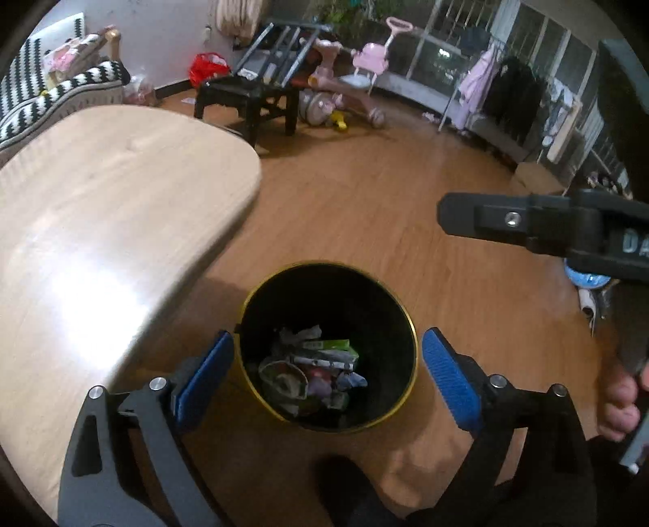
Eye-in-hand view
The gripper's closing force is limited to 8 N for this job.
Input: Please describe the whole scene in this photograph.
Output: The view looks down at a dark bin with a yellow rim that holds assorted rubbish and stands on a wood-toned floor, with black gripper jaws bearing blue pads in the foreground. A light wooden table with a rounded corner is on the left. Farther back are a black chair, pink ride-on toys, and clothes hanging near large windows or glass doors.
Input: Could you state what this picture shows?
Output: The picture shows a gripper with blue pads held above a bin of rubbish in a room with a wooden table, a black chair and hanging clothes.
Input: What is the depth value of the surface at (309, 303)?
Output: From the look of it, the surface at (309, 303) is 447 millimeters from the camera.
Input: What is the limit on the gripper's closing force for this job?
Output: The closing force is limited to 8 N.
